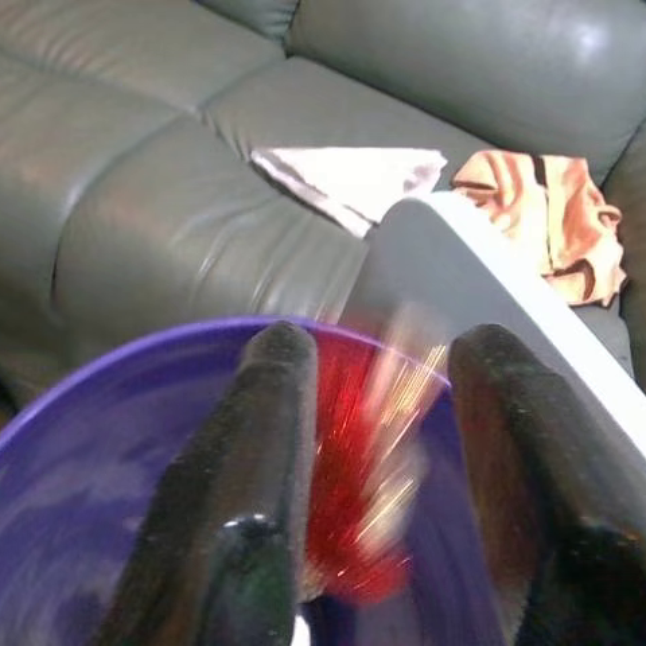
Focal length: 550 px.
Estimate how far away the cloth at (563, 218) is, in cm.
67.8
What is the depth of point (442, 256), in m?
0.306
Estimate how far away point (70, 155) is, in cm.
52.0
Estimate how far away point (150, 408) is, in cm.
28.7
